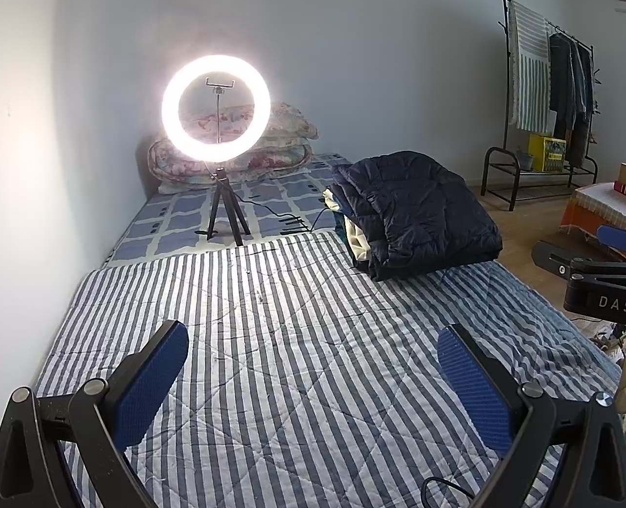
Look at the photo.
Q1. Is the spot at pixel column 348, row 478 farther from the camera than the spot at pixel column 448, row 209?
a. No b. Yes
A1. a. No

Q2. Is the spot at pixel column 384, row 56 farther from the camera than the spot at pixel column 447, row 159?
a. Yes b. No
A2. b. No

Q3. Is the spot at pixel column 244, row 393 farther from the camera than the spot at pixel column 105, row 195?
a. No b. Yes
A3. a. No

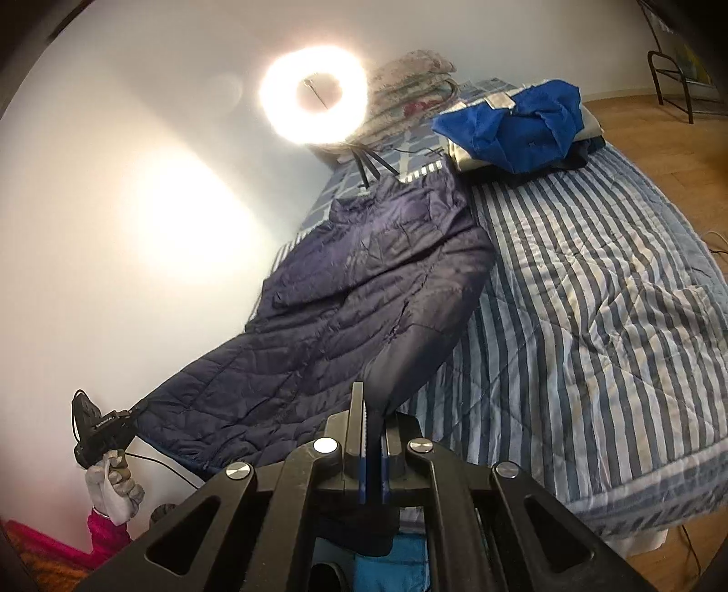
Q4. Is the spot at pixel column 408, row 148 farther from the camera than the spot at pixel column 537, row 374?
a. No b. Yes
A4. b. Yes

Q5. Is the spot at pixel column 236, row 205 farther from the camera than the spot at pixel column 535, row 140?
a. No b. Yes
A5. b. Yes

Q6. Is the spot at pixel column 242, row 282 farther from the camera than the spot at pixel column 490, row 295?
a. Yes b. No
A6. a. Yes

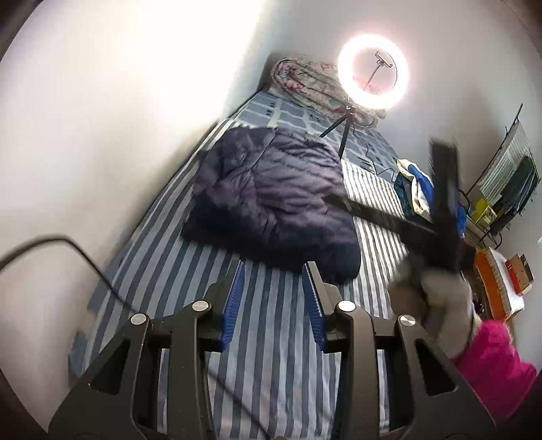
Q7. Is the spot at pixel column 207, row 73 farther from the camera than the spot at pixel column 108, row 180?
a. Yes b. No
A7. a. Yes

Q8. Is the spot at pixel column 190, row 192 farther from the camera than the spot at pixel column 402, row 125?
a. Yes b. No
A8. b. No

Q9. Is the spot at pixel column 133, row 285 farther from the camera than the spot at pixel column 192, row 324?
a. Yes b. No
A9. a. Yes

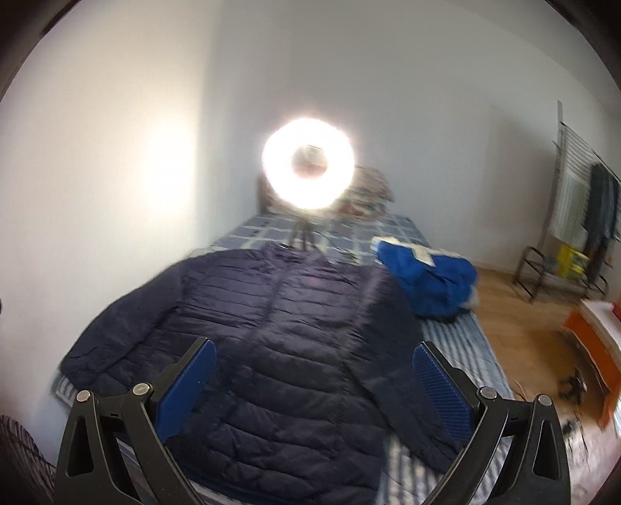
Q10. Is the spot at pixel column 337, row 86 farther from the camera than the spot at pixel column 271, row 429?
a. No b. Yes
A10. b. Yes

Q11. Is the spot at pixel column 245, row 361 farther from the camera than the spot at pixel column 262, row 173?
a. Yes b. No
A11. b. No

Q12. Is the spot at pixel column 368, row 345 farther from the camera than the spot at pixel column 407, row 427?
a. Yes b. No
A12. a. Yes

